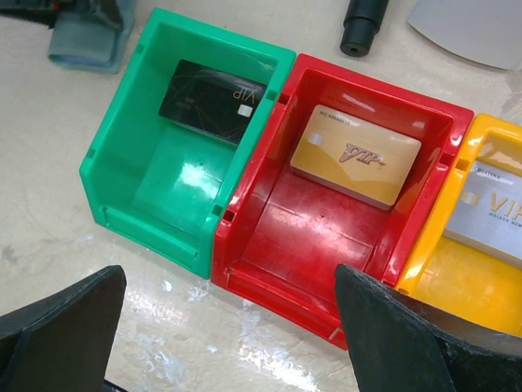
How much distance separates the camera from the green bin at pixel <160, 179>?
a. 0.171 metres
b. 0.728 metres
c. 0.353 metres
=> c
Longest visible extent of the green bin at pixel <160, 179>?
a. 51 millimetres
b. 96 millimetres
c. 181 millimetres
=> c
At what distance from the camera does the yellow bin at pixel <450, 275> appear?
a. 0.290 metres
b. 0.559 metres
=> a
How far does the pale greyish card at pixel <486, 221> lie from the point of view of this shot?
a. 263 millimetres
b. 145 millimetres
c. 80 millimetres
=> a
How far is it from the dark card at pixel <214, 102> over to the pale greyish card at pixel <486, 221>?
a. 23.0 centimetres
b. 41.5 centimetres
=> a
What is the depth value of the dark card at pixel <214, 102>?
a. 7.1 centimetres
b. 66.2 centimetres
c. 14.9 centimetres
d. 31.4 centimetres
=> d
